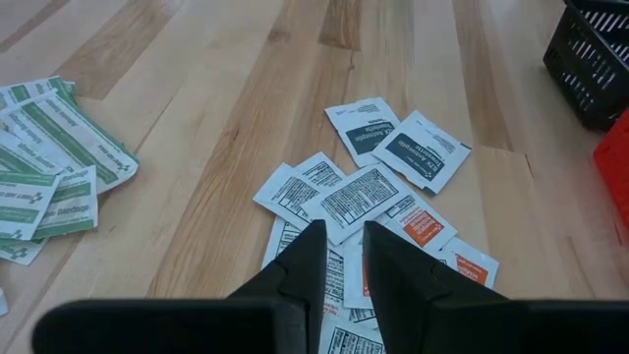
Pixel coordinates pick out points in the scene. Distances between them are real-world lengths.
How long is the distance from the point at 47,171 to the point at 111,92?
0.07 m

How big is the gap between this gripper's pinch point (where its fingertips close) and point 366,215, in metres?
0.08

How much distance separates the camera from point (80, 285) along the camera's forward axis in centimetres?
15.1

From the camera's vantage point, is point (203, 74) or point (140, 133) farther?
point (203, 74)

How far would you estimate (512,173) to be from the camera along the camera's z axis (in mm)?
219

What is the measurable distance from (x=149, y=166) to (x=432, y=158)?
18.2cm

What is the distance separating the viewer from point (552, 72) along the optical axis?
283 millimetres

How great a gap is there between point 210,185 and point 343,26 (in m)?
0.21

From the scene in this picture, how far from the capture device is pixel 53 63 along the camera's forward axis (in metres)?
0.23

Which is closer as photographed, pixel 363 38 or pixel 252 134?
pixel 252 134

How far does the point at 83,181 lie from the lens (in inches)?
6.60

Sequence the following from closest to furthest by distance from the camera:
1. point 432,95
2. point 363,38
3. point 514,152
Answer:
point 514,152 → point 432,95 → point 363,38

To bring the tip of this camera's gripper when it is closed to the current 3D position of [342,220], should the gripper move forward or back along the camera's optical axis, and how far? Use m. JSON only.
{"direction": "forward", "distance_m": 0.069}

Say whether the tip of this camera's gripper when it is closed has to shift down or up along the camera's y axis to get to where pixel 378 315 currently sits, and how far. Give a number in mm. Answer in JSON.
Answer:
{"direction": "down", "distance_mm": 20}

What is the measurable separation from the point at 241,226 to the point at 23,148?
0.13 m

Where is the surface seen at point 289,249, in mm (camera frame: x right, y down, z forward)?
(-6, 18, 82)

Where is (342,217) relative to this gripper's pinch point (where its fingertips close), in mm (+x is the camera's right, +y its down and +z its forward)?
(6, 4, 70)

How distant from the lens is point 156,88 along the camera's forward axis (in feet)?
0.76

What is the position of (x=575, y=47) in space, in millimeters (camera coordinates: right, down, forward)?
(212, -105, 256)

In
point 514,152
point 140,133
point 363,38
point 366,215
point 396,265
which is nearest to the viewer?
point 396,265

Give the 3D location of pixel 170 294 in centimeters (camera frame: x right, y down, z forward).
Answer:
(-6.9, 5.6, 15.3)

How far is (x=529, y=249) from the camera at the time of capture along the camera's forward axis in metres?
0.19

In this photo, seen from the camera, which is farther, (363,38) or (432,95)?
(363,38)

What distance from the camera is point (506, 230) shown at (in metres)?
0.19

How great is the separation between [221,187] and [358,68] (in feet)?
0.51

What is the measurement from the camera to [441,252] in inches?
6.95

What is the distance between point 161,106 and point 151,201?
0.08 metres
